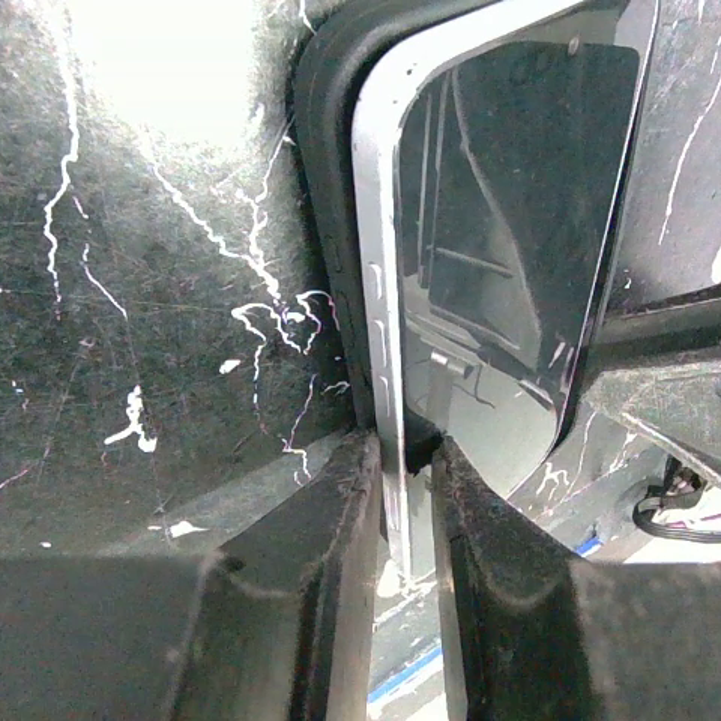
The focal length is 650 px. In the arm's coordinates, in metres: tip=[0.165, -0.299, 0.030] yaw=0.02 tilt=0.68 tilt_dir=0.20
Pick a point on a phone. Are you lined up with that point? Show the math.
Phone: at (494, 116)
Where the gripper would land if lowered straight down: (403, 443)
Error right in the picture ≈ 0.026 m
Error up in the picture ≈ 0.067 m
Picture right, in the arm's axes = (cos(yaw), sin(yaw)) = (cos(0.02), sin(0.02)) = (1.000, 0.020)
Picture up, in the arm's axes = (-sin(yaw), cos(yaw)) = (-0.020, 1.000)
Move = error right * picture right + error up * picture up = 0.026 * (1.000, 0.020) + 0.067 * (-0.020, 1.000) = (0.025, 0.068) m
Target = tip + move = (0.165, -0.299) + (0.025, 0.068) = (0.190, -0.231) m
Distance to move = sqrt(0.025^2 + 0.068^2) = 0.072 m
Lined up (within 0.02 m)? 0.072 >= 0.02, so no
